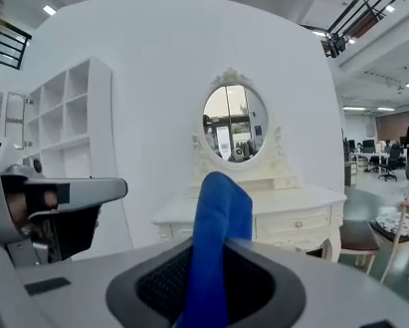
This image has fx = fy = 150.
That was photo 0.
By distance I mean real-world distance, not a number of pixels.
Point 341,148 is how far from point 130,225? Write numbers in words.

one hundred ninety-one centimetres

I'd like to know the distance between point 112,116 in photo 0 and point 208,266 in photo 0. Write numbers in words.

one hundred forty centimetres

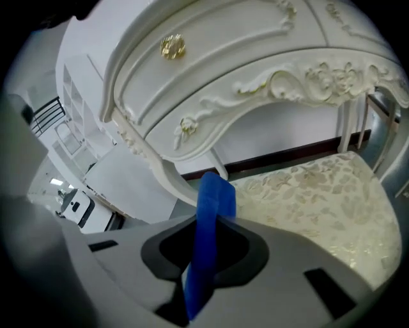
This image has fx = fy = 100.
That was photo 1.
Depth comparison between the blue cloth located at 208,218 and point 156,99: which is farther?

point 156,99

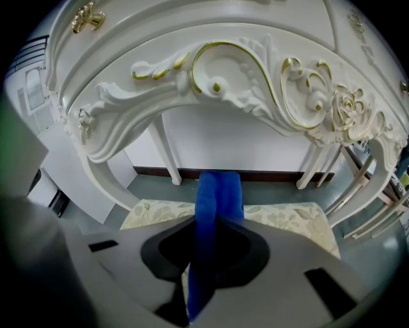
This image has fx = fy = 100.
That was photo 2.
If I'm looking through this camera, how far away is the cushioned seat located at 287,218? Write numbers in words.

nine centimetres

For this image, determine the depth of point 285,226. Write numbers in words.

nine centimetres

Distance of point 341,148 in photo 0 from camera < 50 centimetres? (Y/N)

N

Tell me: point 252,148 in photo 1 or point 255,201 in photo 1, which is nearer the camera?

point 255,201 in photo 1

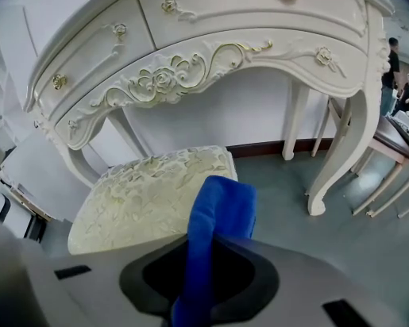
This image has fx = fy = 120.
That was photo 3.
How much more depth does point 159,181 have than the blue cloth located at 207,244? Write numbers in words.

ten centimetres

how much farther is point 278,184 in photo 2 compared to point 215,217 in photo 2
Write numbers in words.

fifty-two centimetres

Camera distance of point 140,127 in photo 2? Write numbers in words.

nine centimetres

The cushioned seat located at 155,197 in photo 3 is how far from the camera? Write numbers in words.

sixteen centimetres

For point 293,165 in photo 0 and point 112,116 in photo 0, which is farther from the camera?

point 112,116 in photo 0

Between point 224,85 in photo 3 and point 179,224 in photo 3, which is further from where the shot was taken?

point 224,85 in photo 3

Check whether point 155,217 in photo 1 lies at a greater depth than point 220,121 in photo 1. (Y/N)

Y

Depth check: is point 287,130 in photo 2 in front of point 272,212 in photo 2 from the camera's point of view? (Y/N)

Y

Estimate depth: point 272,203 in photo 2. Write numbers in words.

fifty-two centimetres

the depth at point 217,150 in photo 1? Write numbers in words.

seventy-one centimetres

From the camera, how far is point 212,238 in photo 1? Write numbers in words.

nine centimetres

